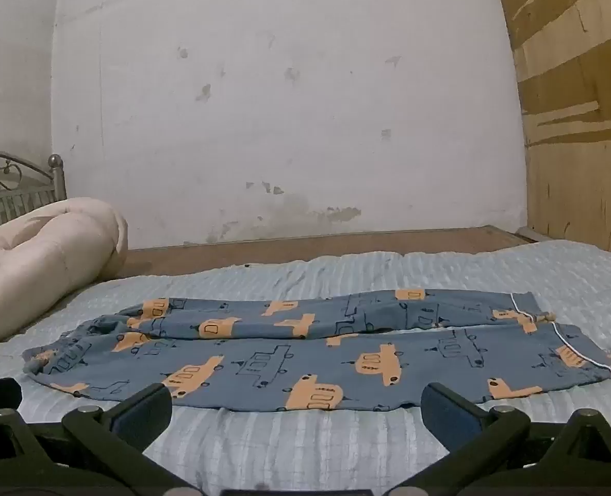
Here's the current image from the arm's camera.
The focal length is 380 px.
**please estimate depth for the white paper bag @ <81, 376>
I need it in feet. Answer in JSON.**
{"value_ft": null}

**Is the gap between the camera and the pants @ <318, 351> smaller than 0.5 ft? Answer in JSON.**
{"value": false}

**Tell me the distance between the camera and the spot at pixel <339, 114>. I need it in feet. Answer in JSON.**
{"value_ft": 5.2}

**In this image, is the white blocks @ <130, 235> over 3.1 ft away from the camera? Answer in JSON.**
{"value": null}

